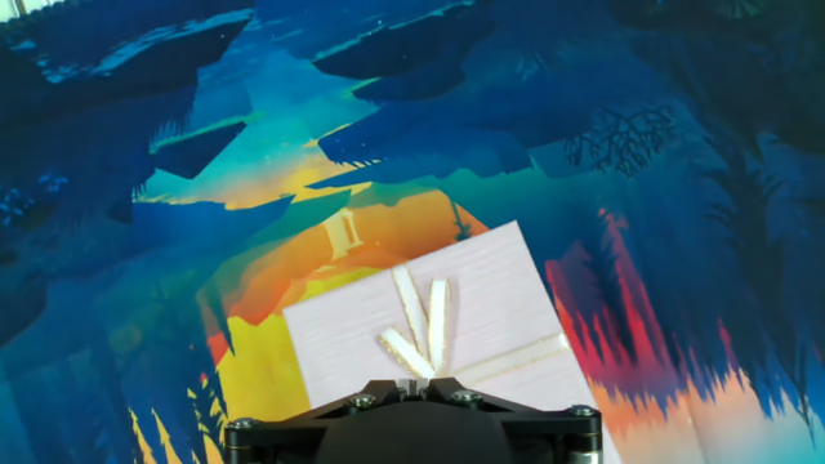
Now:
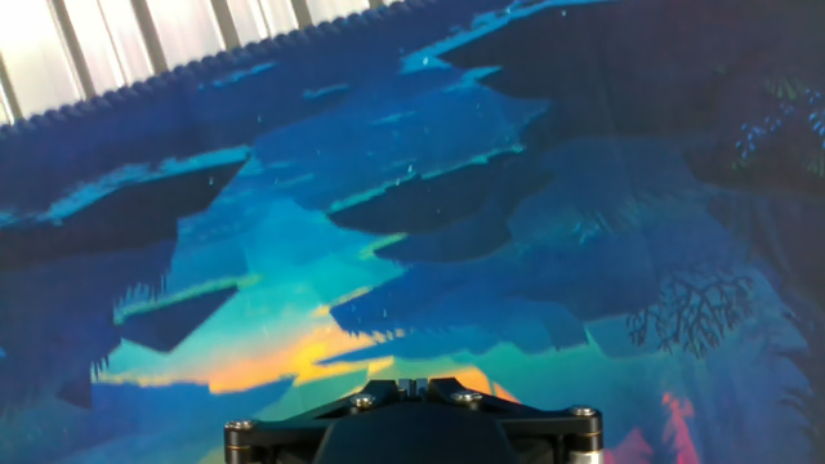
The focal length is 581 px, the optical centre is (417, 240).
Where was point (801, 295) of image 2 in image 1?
[718, 122]
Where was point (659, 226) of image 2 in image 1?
[590, 65]
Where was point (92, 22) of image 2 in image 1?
out of view
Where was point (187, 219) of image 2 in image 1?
[205, 69]
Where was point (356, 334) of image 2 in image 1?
[340, 162]
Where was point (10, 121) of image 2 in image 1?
out of view
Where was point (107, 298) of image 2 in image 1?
[143, 133]
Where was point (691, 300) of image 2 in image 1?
[620, 128]
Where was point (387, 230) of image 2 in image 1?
[363, 74]
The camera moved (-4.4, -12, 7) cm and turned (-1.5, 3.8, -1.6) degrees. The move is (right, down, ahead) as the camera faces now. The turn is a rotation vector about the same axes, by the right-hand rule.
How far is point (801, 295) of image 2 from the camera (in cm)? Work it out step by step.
Match in image 1: (718, 122)
Lens distortion: small
With the camera's turn undone = (718, 122) rotated by (1.5, -3.8, 1.6) degrees = (675, 118)
Disparity in y = 118 − 295 = -177 px
Pixels from centre = 118 − 240 = -122 px
Depth = (focal length × move down − pixels from centre × move ahead) / disparity = (581 × (-12) − (-122) × 7) / (-177) = (-6972 − (-854)) / (-177) = -6118 / (-177) = 34.6 cm
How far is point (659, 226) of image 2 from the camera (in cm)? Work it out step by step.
Match in image 1: (590, 65)
Lens distortion: small
With the camera's turn undone = (590, 65) rotated by (1.5, -3.8, 1.6) degrees = (555, 56)
Disparity in y = 56 − 226 = -170 px
Pixels from centre = 56 − 240 = -184 px
Depth = (focal length × move down − pixels from centre × move ahead) / disparity = (581 × (-12) − (-184) × 7) / (-170) = (-6972 − (-1288)) / (-170) = -5684 / (-170) = 33.4 cm
